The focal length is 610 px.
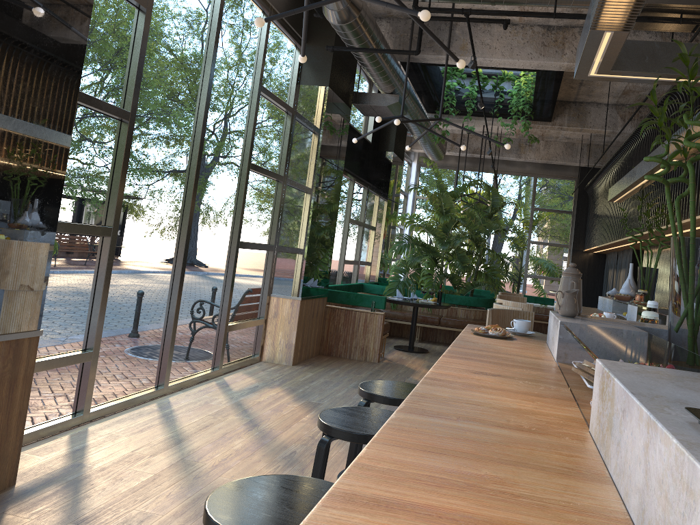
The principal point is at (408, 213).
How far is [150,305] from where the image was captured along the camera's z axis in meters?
4.83

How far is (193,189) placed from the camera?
518 centimetres

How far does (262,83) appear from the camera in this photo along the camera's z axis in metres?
6.42

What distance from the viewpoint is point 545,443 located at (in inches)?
44.6

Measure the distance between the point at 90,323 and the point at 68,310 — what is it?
0.25 metres

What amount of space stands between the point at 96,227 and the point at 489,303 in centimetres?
773

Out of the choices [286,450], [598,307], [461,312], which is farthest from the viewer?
[461,312]

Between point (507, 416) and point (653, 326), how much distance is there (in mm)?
1533

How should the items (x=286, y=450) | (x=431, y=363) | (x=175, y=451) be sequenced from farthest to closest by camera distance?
(x=431, y=363) > (x=286, y=450) > (x=175, y=451)

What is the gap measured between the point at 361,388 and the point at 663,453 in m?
2.44

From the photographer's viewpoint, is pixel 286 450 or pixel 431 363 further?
pixel 431 363

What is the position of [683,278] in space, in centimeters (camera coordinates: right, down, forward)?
(104, 24, 228)

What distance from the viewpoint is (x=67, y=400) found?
4015mm

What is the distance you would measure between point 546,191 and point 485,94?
16.1 feet

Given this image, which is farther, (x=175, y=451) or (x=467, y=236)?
(x=467, y=236)

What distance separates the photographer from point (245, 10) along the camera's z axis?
19.3ft

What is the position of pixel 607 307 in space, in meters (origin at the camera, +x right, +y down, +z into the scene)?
(2.09, 0.99, 6.36)

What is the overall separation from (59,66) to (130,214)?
1.61 meters

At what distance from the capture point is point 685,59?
2.27 meters

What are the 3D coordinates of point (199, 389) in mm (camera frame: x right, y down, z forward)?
(-1847, 1559, 5397)

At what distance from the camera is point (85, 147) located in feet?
12.9

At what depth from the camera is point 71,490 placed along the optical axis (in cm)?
308

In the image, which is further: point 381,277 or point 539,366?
point 381,277
